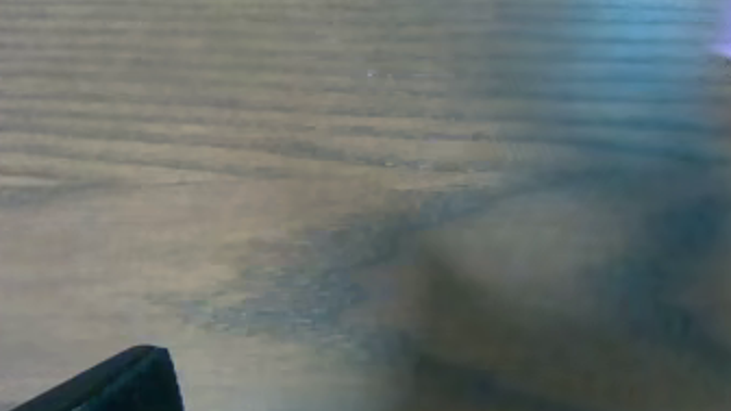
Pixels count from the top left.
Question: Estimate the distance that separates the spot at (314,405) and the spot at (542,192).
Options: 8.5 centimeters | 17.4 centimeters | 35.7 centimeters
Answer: 8.5 centimeters

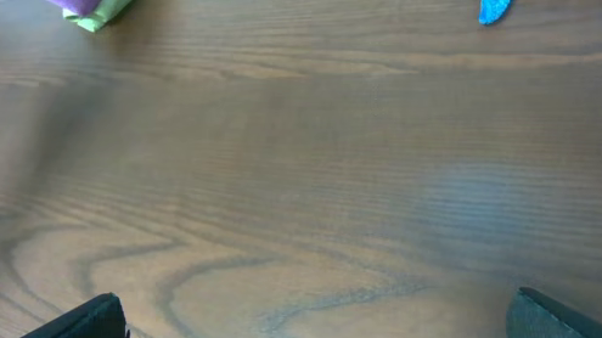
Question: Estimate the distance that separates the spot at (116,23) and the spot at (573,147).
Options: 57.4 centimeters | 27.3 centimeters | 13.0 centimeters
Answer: 57.4 centimeters

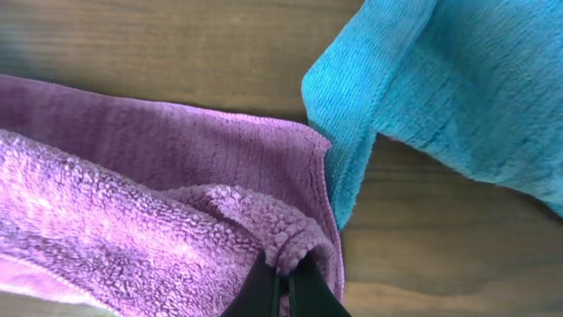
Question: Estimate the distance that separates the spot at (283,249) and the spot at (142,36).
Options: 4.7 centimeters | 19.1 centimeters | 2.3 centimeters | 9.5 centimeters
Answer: 19.1 centimeters

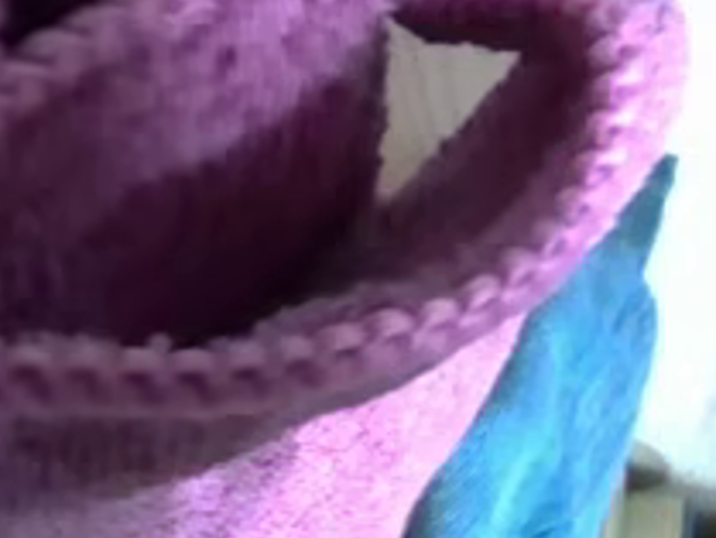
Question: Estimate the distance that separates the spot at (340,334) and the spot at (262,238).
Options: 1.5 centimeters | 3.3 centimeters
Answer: 1.5 centimeters

